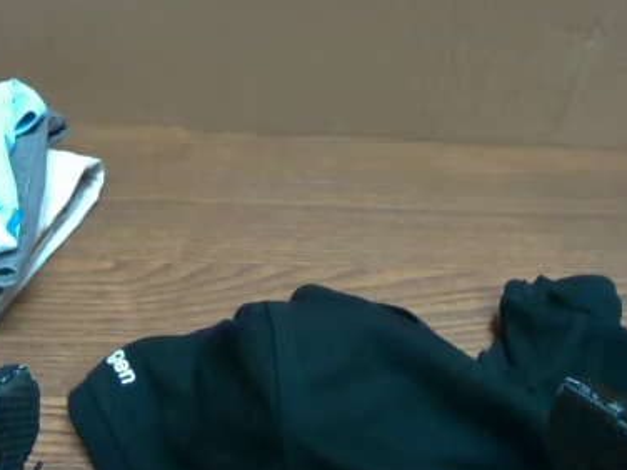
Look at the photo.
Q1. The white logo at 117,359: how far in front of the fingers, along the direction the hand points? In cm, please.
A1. 14.4 cm

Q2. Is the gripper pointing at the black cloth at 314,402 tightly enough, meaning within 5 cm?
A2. no

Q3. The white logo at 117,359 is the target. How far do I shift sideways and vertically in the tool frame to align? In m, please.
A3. left by 0.093 m, down by 0.122 m

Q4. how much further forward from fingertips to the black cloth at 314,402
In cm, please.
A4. 8.6 cm

